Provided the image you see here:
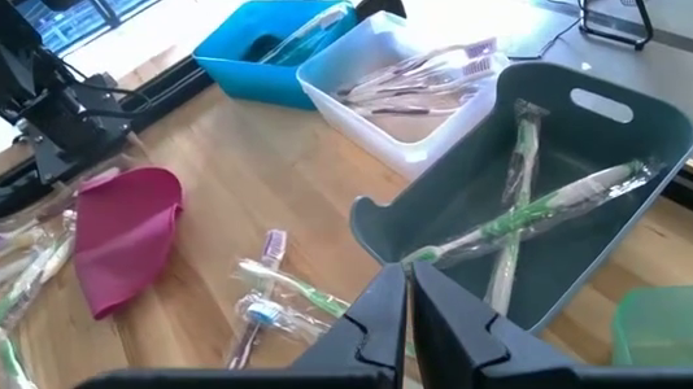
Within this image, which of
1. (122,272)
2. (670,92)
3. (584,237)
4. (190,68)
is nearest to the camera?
(584,237)

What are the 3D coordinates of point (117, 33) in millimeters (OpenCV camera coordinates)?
(-1545, -1092, 2952)

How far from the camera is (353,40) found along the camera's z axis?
0.458 meters

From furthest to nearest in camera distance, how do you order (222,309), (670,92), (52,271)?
1. (670,92)
2. (52,271)
3. (222,309)

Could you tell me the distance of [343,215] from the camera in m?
0.388

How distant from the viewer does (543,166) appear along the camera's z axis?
1.102ft

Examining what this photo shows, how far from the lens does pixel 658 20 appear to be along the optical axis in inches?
63.78

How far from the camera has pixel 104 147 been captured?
0.555 meters

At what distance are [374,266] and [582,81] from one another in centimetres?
21.2

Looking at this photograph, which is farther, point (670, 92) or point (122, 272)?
point (670, 92)

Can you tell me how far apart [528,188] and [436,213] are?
74 millimetres

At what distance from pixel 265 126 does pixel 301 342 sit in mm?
278

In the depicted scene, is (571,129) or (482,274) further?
(571,129)

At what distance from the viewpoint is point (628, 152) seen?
0.294 meters

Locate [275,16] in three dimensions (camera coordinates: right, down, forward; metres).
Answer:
(-0.094, -0.241, 0.579)

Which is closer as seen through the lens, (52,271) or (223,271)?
(223,271)

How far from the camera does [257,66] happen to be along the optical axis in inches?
18.59

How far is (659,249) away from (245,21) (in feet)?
1.794

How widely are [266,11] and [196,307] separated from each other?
405 mm

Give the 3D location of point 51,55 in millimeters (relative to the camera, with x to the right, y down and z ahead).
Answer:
(-340, -161, 507)

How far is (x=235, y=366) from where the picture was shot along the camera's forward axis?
12.77 inches

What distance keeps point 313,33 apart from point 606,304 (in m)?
0.414

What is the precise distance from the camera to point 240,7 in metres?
0.579
